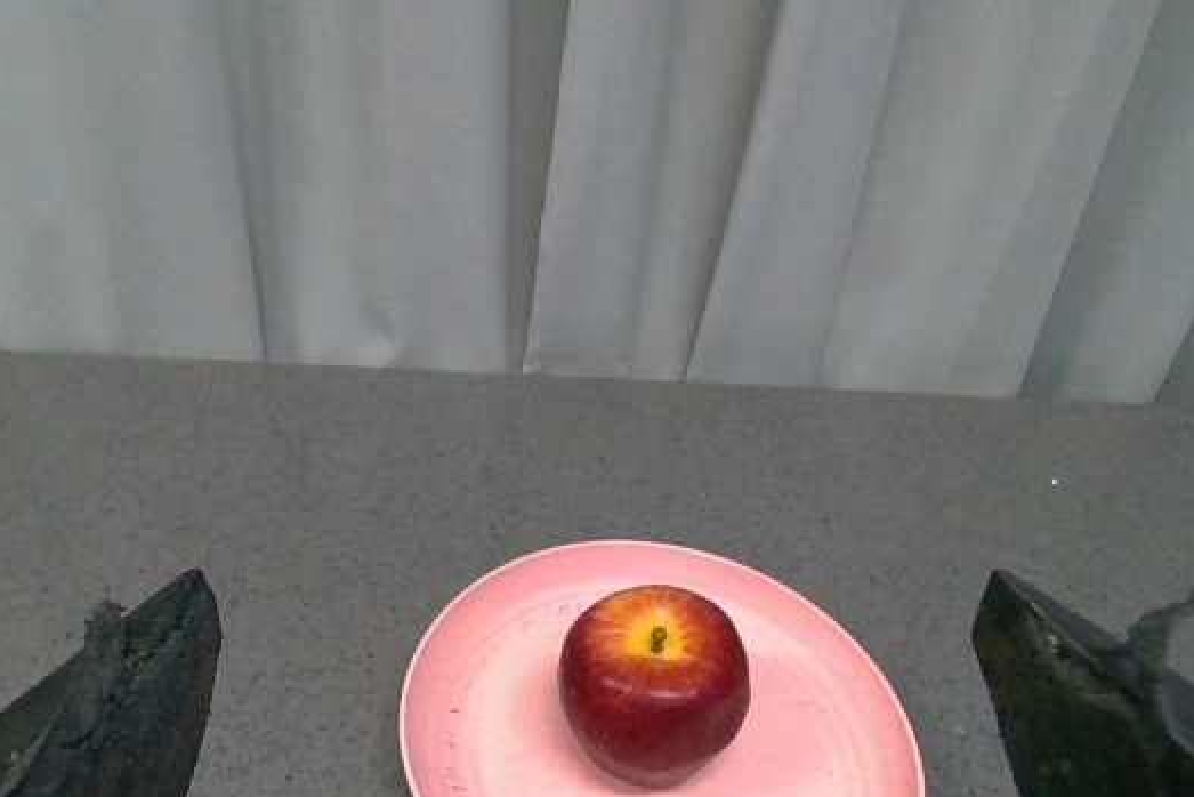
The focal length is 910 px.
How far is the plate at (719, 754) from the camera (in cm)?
39.3
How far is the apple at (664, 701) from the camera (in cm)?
36.6
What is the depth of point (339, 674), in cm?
44.8
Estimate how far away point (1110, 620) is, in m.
0.510
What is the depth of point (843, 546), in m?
0.550
